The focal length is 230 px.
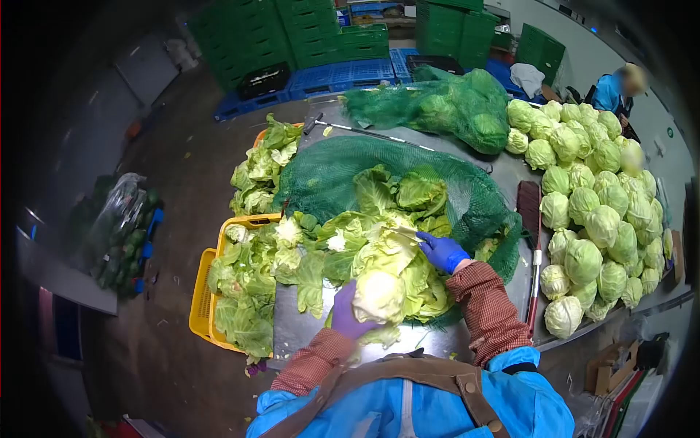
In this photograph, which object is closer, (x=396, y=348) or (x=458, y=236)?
(x=458, y=236)

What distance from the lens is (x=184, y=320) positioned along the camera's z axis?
1.459 metres

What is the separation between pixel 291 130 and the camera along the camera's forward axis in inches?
35.33

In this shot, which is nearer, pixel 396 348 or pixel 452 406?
pixel 452 406

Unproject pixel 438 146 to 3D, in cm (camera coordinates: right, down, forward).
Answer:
(29.1, -31.9, 75.0)

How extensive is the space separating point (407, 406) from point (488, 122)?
2.568ft

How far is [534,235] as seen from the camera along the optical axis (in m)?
0.549

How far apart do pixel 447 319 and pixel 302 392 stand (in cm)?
39.0

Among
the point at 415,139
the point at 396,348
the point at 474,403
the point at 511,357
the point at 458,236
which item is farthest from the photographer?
the point at 415,139

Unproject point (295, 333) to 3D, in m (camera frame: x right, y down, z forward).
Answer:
(-0.179, 0.276, 0.566)

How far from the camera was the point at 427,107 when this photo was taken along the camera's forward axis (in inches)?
27.05

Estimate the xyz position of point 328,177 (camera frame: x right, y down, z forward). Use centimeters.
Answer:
(-9.3, -16.4, 63.8)

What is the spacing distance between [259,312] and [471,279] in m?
0.740

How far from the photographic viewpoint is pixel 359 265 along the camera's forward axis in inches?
20.36

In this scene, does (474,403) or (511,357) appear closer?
(474,403)

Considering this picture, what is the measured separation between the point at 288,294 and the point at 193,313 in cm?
121.0

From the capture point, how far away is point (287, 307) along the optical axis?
0.602 metres

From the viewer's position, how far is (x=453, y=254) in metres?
0.411

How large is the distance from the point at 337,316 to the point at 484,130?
70.5 cm

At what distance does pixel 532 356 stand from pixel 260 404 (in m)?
0.479

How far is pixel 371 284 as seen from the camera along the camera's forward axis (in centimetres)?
45.0

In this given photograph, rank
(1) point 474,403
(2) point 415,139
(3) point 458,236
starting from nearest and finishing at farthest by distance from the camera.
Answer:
(1) point 474,403
(3) point 458,236
(2) point 415,139

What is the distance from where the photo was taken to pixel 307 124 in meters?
0.851
